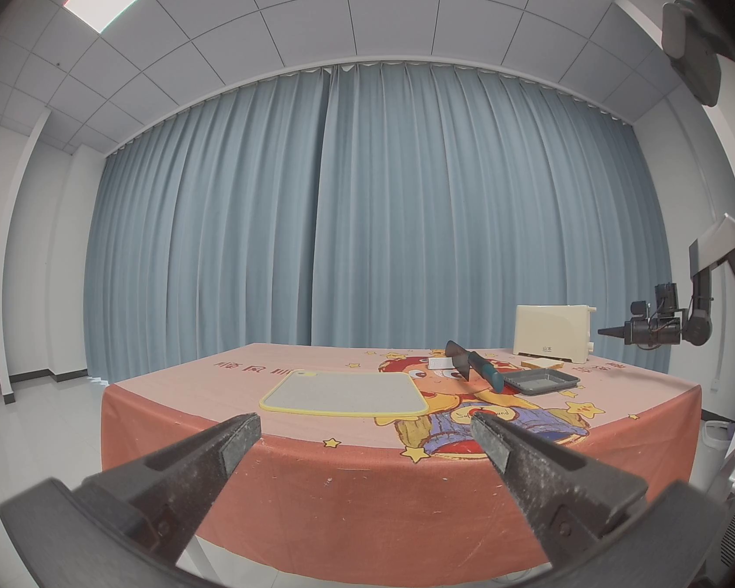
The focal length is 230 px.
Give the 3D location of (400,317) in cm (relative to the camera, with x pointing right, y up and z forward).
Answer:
(18.8, -12.9, 126.5)

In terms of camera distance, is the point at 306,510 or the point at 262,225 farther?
the point at 262,225

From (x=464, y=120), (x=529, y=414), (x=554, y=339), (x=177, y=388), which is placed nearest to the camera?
(x=529, y=414)

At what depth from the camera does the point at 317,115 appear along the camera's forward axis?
136.7cm

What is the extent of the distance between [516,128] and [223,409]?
84.51 inches

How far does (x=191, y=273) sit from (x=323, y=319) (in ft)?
3.518

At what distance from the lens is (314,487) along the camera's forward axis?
0.186 metres

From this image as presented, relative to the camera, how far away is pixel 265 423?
9.75 inches

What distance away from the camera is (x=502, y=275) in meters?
1.267

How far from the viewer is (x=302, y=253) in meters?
1.292

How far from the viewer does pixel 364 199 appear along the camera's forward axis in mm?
1328

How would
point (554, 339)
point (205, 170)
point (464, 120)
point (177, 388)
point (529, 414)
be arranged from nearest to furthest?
1. point (529, 414)
2. point (177, 388)
3. point (554, 339)
4. point (464, 120)
5. point (205, 170)

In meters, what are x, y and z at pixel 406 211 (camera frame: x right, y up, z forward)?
(0.229, 0.487, 1.298)

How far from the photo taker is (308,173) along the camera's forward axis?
132.4 centimetres

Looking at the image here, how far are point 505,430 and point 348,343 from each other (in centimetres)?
121.8

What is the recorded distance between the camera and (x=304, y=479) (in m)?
0.189

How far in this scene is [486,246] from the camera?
1238 mm

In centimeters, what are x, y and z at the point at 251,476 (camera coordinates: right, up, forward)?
(-13.0, -20.6, 19.1)

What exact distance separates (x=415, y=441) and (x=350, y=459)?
3.05 inches

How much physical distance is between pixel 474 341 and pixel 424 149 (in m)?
1.242

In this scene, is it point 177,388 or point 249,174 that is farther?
point 249,174

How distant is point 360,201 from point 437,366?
110.6cm

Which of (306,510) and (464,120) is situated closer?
(306,510)
